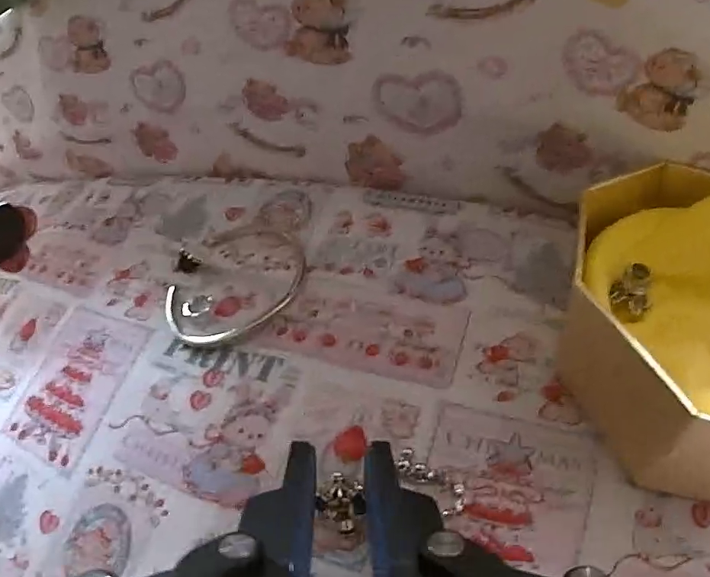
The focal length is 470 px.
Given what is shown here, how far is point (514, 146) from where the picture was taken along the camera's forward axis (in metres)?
0.178

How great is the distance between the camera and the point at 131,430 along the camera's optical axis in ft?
0.504

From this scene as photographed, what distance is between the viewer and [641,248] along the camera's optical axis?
0.476 feet

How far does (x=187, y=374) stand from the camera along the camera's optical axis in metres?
0.167

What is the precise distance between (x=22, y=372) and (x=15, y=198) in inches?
7.83

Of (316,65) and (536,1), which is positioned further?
(316,65)

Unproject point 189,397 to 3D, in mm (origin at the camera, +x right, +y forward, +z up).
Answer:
(-61, 160, -39)

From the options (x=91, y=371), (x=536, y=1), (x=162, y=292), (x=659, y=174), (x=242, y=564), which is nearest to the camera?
(x=242, y=564)

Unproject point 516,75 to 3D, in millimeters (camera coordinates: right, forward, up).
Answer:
(60, 153, 80)

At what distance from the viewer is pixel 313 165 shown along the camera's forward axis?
225 mm

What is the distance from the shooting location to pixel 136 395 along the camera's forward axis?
164mm

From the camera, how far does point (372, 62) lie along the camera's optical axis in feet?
0.555

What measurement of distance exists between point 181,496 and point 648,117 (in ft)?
0.704

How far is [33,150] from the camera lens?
274 millimetres

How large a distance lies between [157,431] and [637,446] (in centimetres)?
15.7

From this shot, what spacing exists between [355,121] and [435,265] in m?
0.072

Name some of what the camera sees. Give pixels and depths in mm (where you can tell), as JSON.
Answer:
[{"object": "beaded chain", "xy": [430, 477]}, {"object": "small metal charm", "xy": [338, 501], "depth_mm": 126}, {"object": "silver bangle", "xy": [239, 294]}]

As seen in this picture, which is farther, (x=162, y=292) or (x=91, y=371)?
(x=162, y=292)
